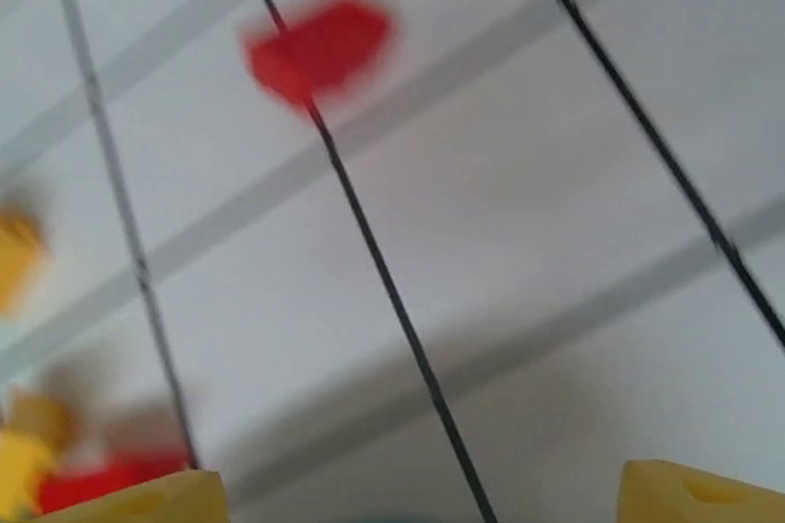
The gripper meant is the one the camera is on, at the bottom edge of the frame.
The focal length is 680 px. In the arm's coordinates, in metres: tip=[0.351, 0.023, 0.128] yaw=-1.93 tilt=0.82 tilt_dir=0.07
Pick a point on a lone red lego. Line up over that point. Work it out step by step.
Lone red lego: pixel (315, 45)
Going straight down, the gripper lands at: (584, 462)
Offset right in the picture ≈ -0.079 m
Offset up in the picture ≈ 0.145 m
Picture right, in the arm's axes = (cos(yaw), sin(yaw)) = (cos(-1.93), sin(-1.93)) = (-0.352, -0.936)
Picture up, in the arm's axes = (-sin(yaw), cos(yaw)) = (0.936, -0.352)
Move = offset right * picture right + offset up * picture up = -0.079 * (-0.352, -0.936) + 0.145 * (0.936, -0.352) = (0.164, 0.023) m
New position = tip + move = (0.351, 0.023) + (0.164, 0.023) = (0.515, 0.046) m
Distance to move = sqrt(0.164^2 + 0.023^2) = 0.166 m
Already lined up (within 0.02 m)? 0.166 >= 0.02, so no
